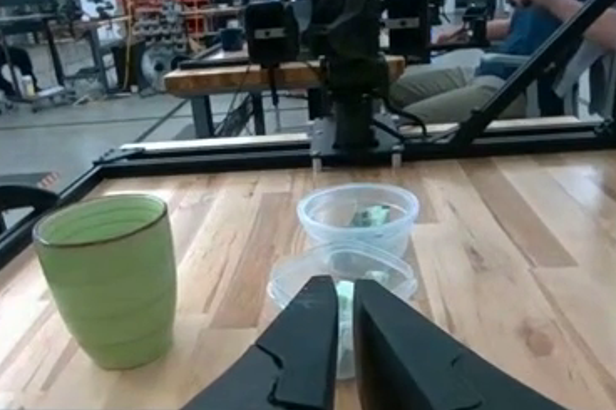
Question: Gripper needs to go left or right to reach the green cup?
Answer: Hmm, left.

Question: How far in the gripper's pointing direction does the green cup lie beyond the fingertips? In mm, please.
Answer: 206 mm.

